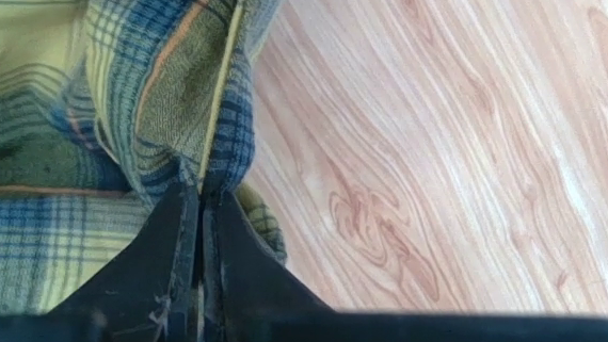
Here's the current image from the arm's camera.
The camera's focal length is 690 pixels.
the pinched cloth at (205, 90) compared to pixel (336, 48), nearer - the pinched cloth at (205, 90)
